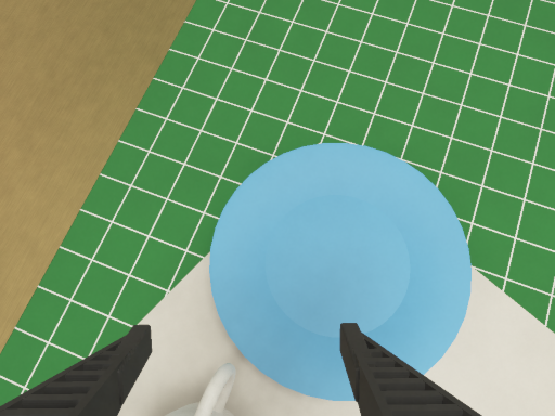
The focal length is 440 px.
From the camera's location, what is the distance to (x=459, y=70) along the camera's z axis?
44.6 centimetres

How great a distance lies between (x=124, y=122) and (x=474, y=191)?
1234 mm

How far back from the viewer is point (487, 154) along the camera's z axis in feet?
1.36

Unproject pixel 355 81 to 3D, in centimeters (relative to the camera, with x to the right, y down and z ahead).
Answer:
(7.9, -12.9, 44.6)

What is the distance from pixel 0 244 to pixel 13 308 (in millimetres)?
201

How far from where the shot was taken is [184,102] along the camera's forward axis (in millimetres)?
447

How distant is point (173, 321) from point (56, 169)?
1.17 metres

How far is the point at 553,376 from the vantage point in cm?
35.1

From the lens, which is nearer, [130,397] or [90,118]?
[130,397]

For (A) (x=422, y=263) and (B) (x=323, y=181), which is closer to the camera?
(A) (x=422, y=263)

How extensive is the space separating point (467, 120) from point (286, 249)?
220 millimetres

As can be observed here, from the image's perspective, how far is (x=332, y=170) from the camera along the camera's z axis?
40.3 cm

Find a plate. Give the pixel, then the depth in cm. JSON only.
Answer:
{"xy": [337, 264], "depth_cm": 38.3}

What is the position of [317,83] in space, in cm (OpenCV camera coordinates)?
(4.1, -12.7, 44.7)

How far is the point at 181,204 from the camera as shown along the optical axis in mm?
412

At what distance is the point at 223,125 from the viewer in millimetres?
437

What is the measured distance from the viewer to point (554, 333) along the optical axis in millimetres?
362

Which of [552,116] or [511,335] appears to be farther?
[552,116]
